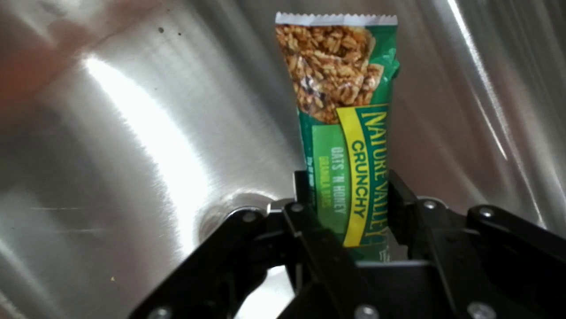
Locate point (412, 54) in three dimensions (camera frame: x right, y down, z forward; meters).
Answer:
(0.072, -0.061, 0.185)

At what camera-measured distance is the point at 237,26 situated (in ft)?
0.600

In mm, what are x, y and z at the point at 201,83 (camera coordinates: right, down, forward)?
(-49, -45, 191)

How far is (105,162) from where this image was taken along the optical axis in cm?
20.3

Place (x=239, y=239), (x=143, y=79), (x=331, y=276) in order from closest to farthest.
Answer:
(x=331, y=276), (x=239, y=239), (x=143, y=79)

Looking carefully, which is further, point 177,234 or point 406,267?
point 177,234

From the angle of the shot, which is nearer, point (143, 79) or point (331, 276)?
point (331, 276)

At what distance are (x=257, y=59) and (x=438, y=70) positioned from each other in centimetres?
10.5

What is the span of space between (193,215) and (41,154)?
10.0cm

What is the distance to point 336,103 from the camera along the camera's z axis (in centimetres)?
13.9

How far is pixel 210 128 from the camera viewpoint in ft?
0.651

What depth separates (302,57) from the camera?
0.139 meters

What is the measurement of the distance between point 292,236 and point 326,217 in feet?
0.137

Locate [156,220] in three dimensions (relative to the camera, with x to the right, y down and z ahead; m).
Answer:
(-0.085, 0.040, 0.215)

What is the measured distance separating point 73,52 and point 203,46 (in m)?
0.075

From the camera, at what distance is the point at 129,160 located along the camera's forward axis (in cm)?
20.3

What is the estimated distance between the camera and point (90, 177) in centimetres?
20.6

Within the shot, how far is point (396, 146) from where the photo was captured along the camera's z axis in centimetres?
20.0

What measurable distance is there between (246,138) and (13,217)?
0.165 m

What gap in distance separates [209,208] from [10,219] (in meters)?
0.132

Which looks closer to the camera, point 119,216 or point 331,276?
point 331,276

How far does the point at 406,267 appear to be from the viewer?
0.096 metres

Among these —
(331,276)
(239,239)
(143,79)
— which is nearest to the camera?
(331,276)
